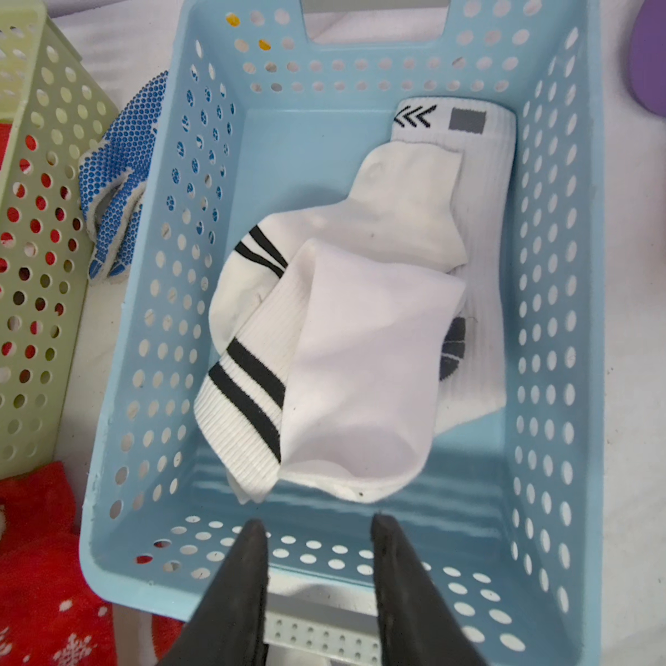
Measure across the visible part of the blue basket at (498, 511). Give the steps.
Physical span ≈ 21.1 cm
Edge pixels: (120, 331), (603, 332)
Apparent span = √((603 − 120)² + (332 − 331)²) = 483 px
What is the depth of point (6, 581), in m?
0.214
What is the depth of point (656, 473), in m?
0.208
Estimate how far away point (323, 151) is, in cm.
26.9
